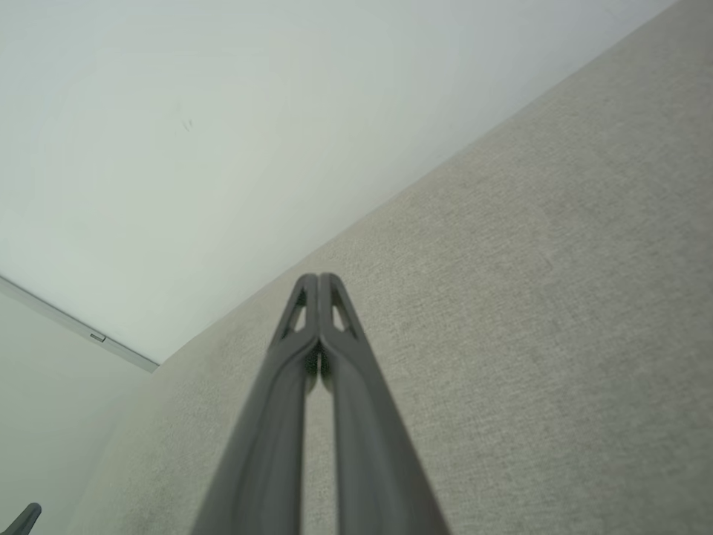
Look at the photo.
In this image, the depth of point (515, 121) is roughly 39.7 centimeters.
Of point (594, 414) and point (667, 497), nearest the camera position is point (667, 497).
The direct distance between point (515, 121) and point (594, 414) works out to 31.8 centimeters.
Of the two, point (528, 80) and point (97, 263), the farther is point (97, 263).
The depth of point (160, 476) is 38.0 centimeters.
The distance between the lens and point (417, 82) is 53.6 centimeters.
